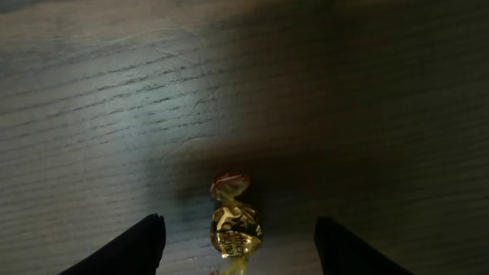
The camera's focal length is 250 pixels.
Quick one: lateral offset from the jaws to the gold candy seen at (234, 224)?

left 0.4 centimetres

